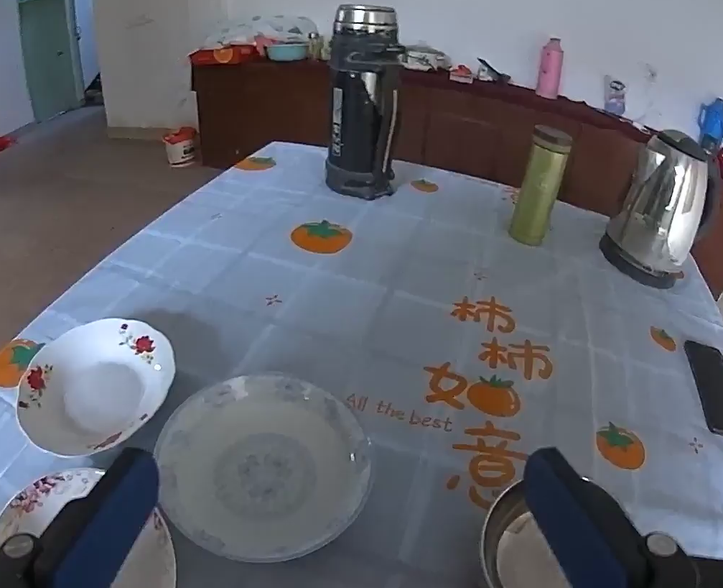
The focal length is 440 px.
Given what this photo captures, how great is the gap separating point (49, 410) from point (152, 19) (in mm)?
3726

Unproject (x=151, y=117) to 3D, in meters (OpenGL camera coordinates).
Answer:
(-1.859, 1.629, -3.426)

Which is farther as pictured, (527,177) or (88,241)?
(88,241)

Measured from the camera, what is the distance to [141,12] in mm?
2816

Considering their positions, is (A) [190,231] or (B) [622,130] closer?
(A) [190,231]

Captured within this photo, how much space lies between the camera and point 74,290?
1.700ft

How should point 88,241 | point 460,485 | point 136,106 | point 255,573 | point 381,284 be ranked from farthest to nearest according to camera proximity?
1. point 136,106
2. point 88,241
3. point 381,284
4. point 460,485
5. point 255,573

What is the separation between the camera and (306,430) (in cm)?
37.0

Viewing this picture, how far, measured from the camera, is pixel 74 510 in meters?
0.07

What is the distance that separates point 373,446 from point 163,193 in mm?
2739

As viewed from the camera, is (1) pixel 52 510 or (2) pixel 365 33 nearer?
(1) pixel 52 510

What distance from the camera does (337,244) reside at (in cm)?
63.3

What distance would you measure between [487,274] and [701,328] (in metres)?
0.38

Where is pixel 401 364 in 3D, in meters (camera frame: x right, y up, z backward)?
(0.042, -0.073, -0.452)

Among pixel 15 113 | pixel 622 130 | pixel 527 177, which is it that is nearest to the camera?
pixel 527 177

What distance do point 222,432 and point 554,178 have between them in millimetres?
573

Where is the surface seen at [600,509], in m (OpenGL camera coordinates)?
(0.053, -0.045, -0.077)

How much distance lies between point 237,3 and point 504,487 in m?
3.38

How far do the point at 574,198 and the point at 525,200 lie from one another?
1.84 m

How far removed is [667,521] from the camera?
304 millimetres

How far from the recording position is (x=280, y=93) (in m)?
2.50

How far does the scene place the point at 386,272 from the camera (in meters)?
0.58

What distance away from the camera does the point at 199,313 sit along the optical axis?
1.625 ft
